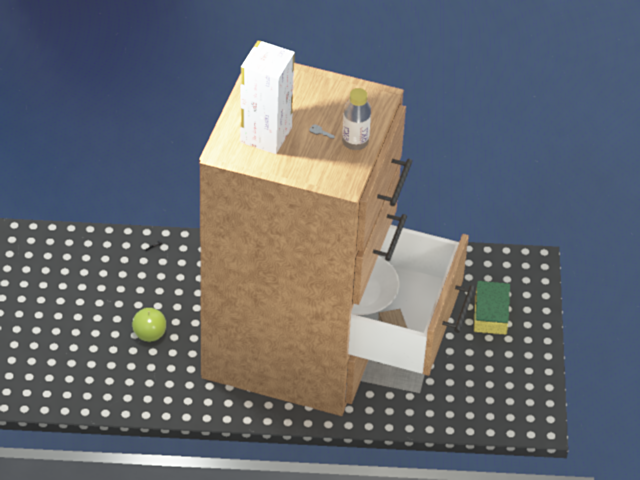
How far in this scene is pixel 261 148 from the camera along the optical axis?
3896 mm

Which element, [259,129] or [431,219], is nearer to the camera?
[259,129]

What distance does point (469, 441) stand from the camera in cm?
424.6

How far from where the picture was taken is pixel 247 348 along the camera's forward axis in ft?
13.81

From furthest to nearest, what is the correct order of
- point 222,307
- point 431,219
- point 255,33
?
point 255,33
point 431,219
point 222,307

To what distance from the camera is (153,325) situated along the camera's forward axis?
4.33m

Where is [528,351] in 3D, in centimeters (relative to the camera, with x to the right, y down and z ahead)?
(40.3, 21.6, 439.3)

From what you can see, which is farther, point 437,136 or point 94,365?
point 437,136

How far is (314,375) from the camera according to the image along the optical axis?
13.807 feet

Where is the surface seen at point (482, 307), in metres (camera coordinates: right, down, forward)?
(0.316, 0.131, 4.410)

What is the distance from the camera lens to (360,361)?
4.25 metres

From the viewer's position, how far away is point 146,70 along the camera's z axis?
19.222ft

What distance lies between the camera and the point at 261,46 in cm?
380.4

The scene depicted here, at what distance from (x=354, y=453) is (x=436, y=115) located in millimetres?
1087

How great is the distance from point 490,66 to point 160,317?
183.6 centimetres

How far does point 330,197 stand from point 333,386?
0.51 metres

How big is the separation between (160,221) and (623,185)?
1.15 meters
